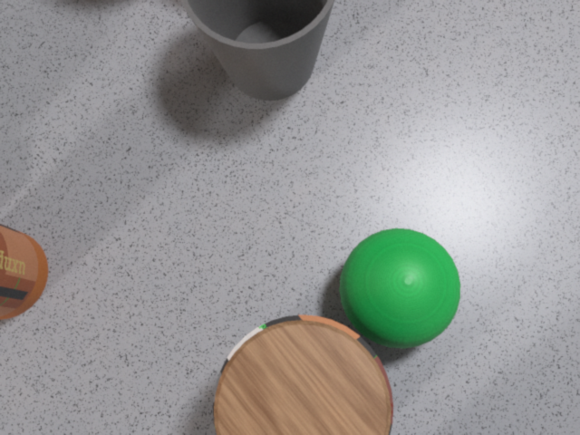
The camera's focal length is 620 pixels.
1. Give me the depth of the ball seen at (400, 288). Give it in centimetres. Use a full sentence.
The ball seen at (400, 288) appears at a camera distance of 31.2 cm.
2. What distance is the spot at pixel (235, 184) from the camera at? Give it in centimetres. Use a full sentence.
The estimated depth of the spot at pixel (235, 184) from the camera is 39.6 cm.
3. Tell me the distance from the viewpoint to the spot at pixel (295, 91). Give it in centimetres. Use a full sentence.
The spot at pixel (295, 91) is at a depth of 40.5 cm.
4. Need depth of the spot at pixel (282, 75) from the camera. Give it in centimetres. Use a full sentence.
The spot at pixel (282, 75) has a depth from the camera of 35.8 cm.
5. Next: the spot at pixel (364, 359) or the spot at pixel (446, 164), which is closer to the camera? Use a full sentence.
Comparing the spot at pixel (364, 359) with the spot at pixel (446, 164), the nearer to the camera is the spot at pixel (364, 359).
